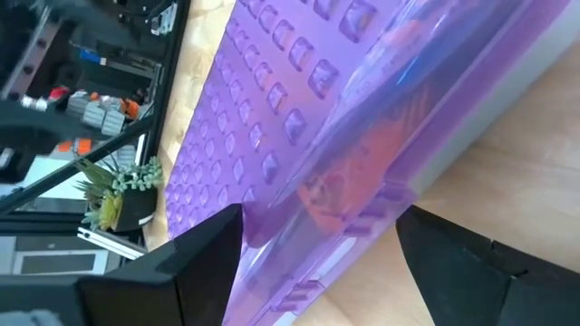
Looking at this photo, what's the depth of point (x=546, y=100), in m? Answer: It's roughly 0.077 m from the lens.
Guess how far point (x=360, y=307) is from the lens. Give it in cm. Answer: Point (x=360, y=307) sits about 11.6 cm away.
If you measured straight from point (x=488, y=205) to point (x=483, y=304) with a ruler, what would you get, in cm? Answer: Roughly 3.2 cm.
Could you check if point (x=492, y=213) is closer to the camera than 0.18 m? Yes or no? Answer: yes
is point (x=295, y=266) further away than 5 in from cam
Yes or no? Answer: no
